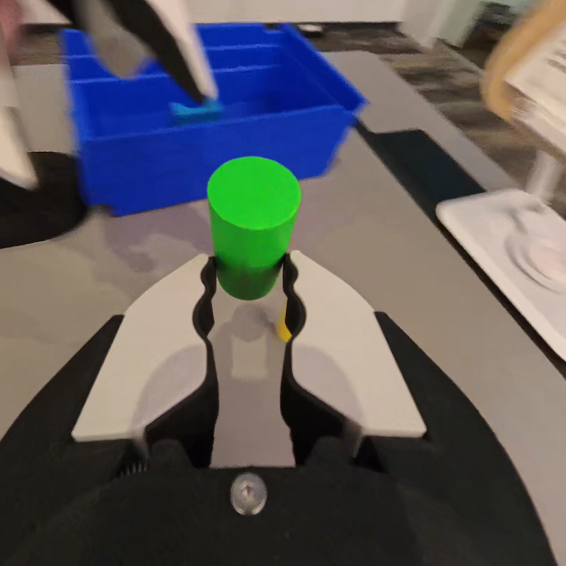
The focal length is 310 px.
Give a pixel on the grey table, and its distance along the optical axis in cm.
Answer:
[0,305], 24.9 cm

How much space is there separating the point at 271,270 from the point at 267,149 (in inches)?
9.56

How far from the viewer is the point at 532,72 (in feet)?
0.966

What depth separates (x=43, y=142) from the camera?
0.362 metres

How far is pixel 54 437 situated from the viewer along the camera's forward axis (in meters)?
0.058

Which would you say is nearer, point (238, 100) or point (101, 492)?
point (101, 492)

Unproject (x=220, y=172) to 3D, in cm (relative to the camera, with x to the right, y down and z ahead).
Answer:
(-2.2, -3.7, 10.2)

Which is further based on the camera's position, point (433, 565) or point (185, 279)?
point (185, 279)

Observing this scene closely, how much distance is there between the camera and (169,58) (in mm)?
115

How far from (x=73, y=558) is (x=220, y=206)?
8.4 centimetres

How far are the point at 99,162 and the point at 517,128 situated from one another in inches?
14.82

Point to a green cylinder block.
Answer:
(251, 232)

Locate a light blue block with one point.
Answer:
(194,110)

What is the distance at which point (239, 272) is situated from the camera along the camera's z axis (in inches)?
4.87

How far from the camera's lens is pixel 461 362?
30.7 cm

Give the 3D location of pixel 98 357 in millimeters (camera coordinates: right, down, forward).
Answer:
(-47, 19, 75)

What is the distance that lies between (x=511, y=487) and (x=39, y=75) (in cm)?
66.3

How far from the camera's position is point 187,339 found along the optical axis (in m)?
0.083

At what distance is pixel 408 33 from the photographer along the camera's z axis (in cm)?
289.6

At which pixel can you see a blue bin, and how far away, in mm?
[203,155], 297 mm

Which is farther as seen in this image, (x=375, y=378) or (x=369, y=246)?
(x=369, y=246)
